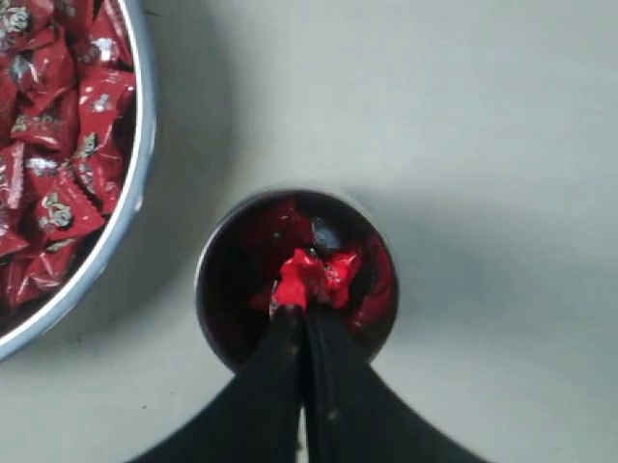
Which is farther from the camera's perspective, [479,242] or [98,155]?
[479,242]

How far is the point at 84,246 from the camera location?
20.3 cm

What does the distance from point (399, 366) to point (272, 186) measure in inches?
4.18

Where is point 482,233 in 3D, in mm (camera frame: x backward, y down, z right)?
(-229, 11, 84)

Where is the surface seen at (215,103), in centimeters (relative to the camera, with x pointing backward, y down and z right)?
(-22.6, -5.1, -4.3)

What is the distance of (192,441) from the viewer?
6.3 centimetres

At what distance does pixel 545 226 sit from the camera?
23.0 centimetres

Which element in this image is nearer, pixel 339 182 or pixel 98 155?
pixel 98 155

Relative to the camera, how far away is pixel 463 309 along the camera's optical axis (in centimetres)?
23.0

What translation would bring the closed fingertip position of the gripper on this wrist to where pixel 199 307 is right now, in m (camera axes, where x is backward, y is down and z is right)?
(-0.035, -0.001, -0.035)

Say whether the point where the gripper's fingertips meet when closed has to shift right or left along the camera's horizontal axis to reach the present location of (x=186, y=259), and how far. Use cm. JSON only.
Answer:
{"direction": "left", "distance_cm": 5.7}

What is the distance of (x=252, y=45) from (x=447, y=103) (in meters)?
0.10

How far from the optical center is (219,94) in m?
0.23

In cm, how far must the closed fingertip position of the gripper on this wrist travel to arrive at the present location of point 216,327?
4.9

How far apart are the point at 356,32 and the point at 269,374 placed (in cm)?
18.4

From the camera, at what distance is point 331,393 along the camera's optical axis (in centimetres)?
7.7

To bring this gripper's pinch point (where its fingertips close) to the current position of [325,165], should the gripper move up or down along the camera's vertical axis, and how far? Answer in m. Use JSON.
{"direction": "up", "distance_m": 0.054}

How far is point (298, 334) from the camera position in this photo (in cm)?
9.8

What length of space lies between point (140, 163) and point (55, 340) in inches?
4.10

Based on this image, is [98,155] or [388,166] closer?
[98,155]

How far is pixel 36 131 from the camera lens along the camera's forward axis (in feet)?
0.68

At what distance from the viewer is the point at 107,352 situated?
230 millimetres

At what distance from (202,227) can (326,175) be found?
6.5 centimetres

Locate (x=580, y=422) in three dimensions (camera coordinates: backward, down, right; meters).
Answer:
(-0.234, 0.103, 0.133)

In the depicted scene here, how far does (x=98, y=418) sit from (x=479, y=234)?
0.20m
